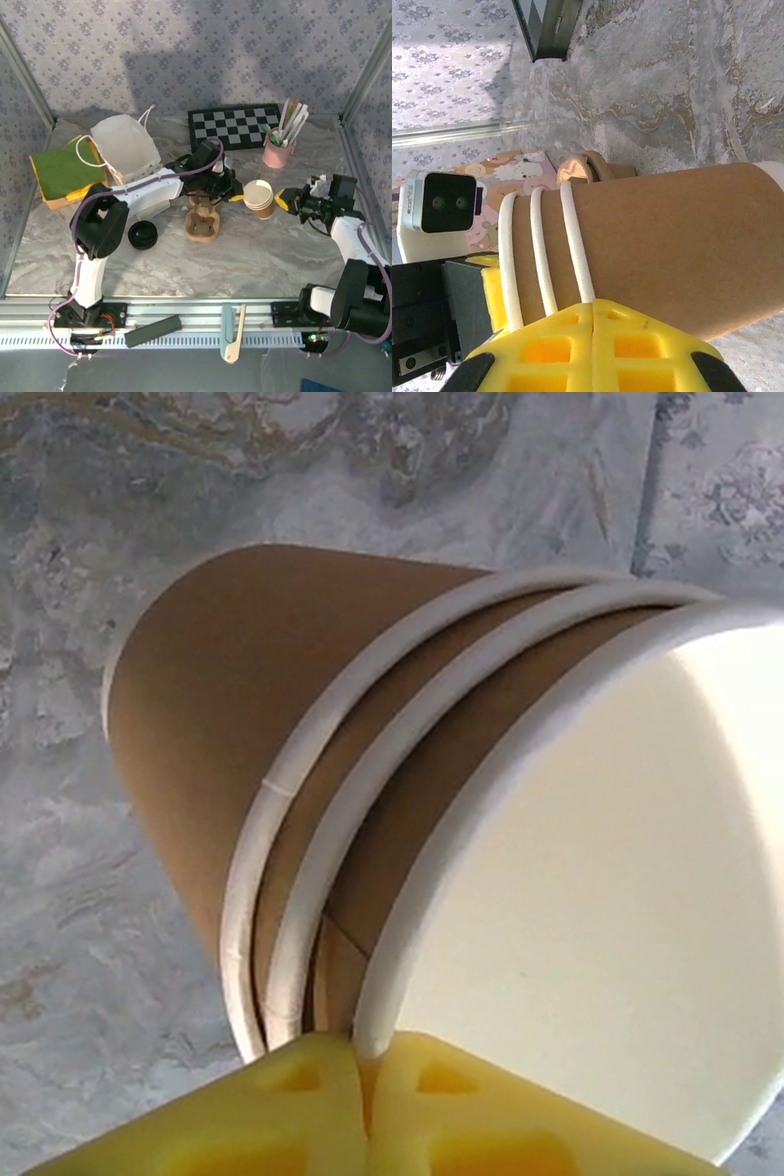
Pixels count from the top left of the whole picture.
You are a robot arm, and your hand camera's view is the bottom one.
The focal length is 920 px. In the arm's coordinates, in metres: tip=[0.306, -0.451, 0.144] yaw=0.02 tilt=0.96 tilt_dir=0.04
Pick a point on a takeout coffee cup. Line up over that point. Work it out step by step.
Takeout coffee cup: pixel (268, 730)
Spot straight below the gripper: (240, 1023)
Offset right in the image ≈ 0.014 m
Offset up in the image ≈ 0.029 m
Image right, in the arm's axes = (cos(yaw), sin(yaw)) = (cos(0.02), sin(0.02)) = (1.000, 0.020)
Image up, in the arm's axes = (-sin(yaw), cos(yaw)) = (-0.020, 1.000)
Move = offset right · image right + offset up · image up = 0.014 · (1.000, 0.020) + 0.029 · (-0.020, 1.000) = (0.013, 0.029) m
Goal = tip + move = (0.306, -0.451) + (0.013, 0.029) = (0.319, -0.422) m
Length of the move = √(0.013² + 0.029²) = 0.032 m
Lined up to begin with (within 0.02 m)? 0.032 ≥ 0.02, so no
